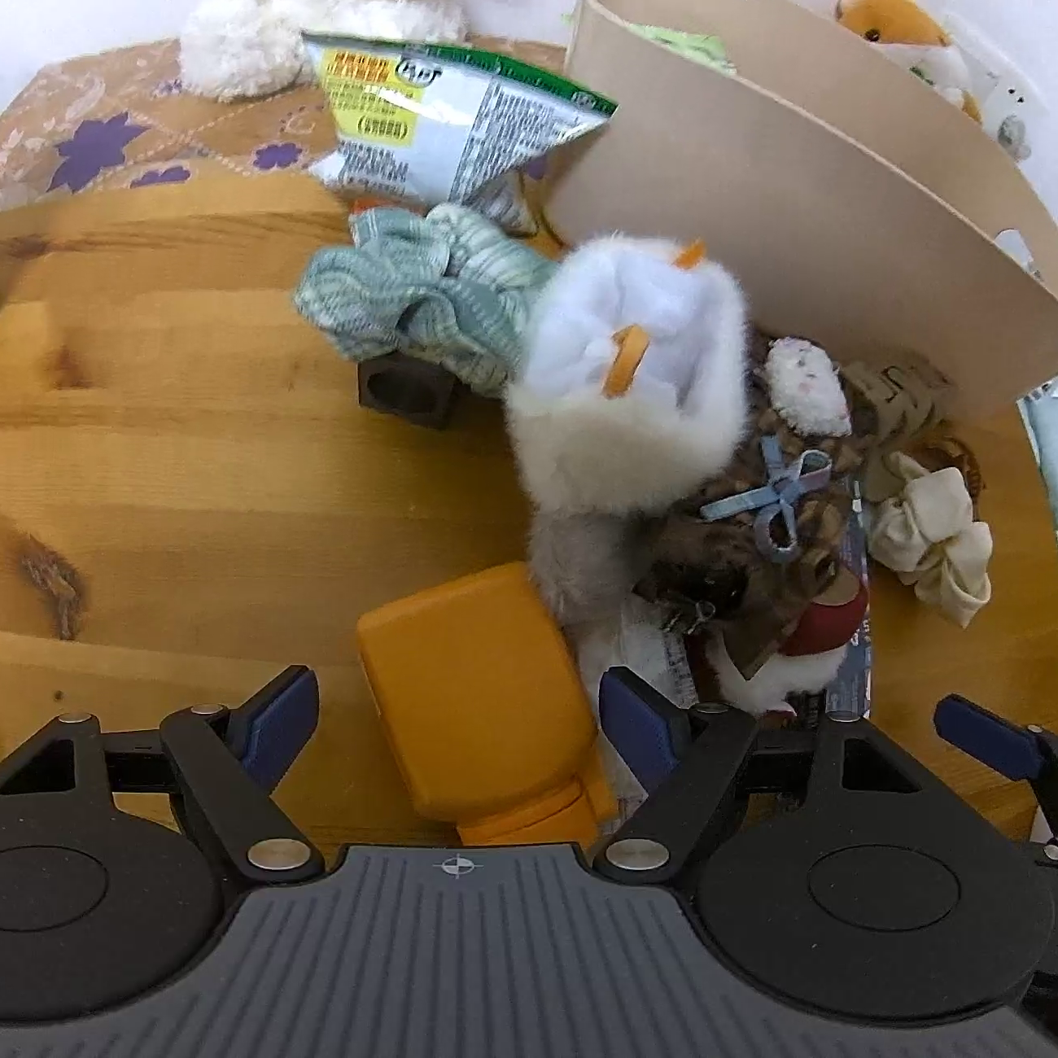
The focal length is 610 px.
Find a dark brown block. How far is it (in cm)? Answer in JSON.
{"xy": [408, 395], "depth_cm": 20.1}
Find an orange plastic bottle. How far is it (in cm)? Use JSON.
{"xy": [478, 692], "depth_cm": 14.1}
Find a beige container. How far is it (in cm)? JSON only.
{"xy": [786, 212], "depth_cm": 17.3}
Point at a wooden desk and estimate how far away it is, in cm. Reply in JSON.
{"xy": [151, 455], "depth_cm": 19.7}
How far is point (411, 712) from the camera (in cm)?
13.8
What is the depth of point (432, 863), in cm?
6.0
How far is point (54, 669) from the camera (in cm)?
16.8
